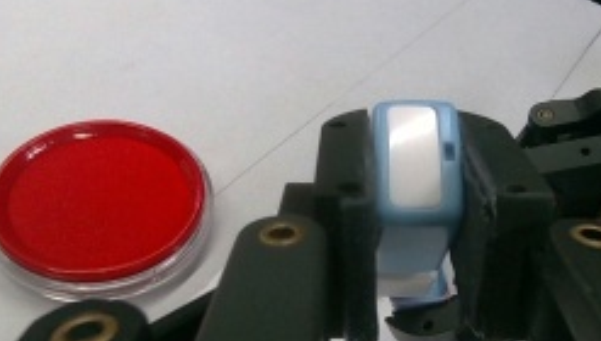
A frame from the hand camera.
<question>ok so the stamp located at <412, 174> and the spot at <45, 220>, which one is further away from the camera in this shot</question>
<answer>The spot at <45, 220>, it's more distant.</answer>
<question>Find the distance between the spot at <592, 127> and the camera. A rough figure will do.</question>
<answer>16 centimetres.</answer>
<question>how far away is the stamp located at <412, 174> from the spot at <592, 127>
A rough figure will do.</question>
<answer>Looks like 9 centimetres.</answer>
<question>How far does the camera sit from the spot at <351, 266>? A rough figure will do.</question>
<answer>Depth: 9 centimetres.</answer>
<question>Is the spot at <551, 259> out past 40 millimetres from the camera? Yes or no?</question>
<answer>yes</answer>
